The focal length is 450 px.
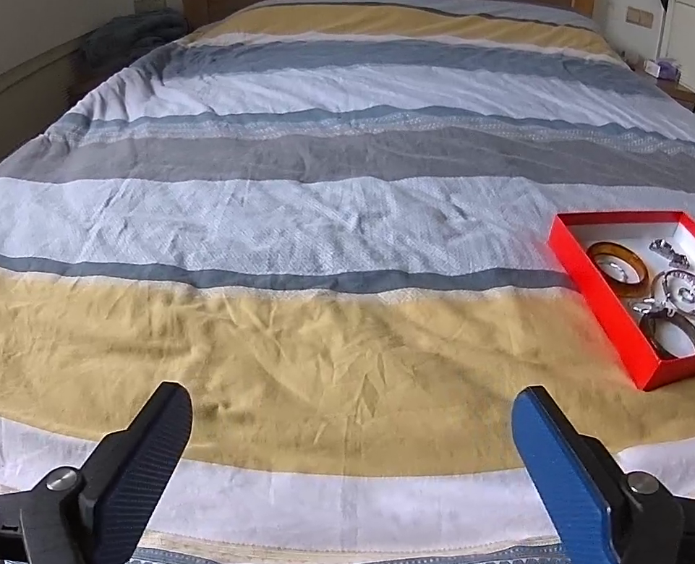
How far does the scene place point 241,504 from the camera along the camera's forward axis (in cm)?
24.6

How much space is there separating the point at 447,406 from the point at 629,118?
843 millimetres

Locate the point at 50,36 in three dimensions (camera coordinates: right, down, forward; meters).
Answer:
(-1.184, -0.957, 1.274)

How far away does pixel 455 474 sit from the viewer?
0.258 meters

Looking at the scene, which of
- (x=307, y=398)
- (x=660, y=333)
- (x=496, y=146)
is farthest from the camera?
(x=496, y=146)

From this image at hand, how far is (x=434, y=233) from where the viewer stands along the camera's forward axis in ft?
1.481

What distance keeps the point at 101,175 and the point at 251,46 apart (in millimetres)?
867

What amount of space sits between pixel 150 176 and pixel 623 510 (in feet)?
2.041

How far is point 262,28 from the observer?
1.313m

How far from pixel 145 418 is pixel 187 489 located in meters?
0.202

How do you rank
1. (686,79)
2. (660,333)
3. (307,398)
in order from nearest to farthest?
1. (307,398)
2. (660,333)
3. (686,79)

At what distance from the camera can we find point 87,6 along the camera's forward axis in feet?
4.719

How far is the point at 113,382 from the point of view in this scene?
1.013ft

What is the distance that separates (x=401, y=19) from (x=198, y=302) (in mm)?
1345

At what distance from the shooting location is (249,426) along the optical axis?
289 millimetres

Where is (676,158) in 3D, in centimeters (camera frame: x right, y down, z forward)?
(59.0, -21.6, 61.9)

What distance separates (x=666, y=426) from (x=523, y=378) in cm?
13.1

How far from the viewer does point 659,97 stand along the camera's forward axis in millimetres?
983

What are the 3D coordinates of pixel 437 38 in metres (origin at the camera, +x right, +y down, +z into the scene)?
(0.290, -0.779, 1.261)

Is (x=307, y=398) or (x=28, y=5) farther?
(x=28, y=5)

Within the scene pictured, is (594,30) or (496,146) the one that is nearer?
(496,146)

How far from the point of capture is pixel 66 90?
1463mm

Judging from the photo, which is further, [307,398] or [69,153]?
[69,153]
